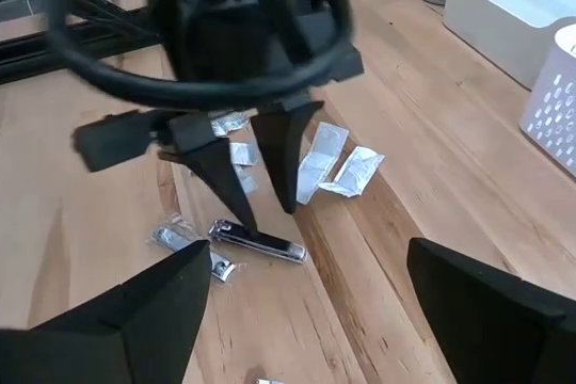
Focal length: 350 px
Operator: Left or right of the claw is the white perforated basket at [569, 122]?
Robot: Right
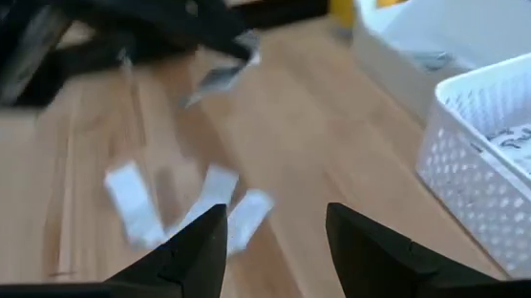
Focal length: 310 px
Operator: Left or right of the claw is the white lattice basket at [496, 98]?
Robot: Right
